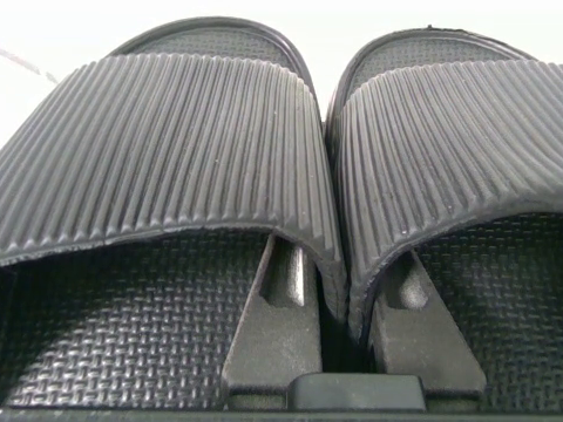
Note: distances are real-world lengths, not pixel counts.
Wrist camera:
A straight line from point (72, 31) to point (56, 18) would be 30 mm long.
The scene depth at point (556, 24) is 348 mm.
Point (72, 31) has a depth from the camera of 371 mm.
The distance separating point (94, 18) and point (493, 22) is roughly 385 mm.
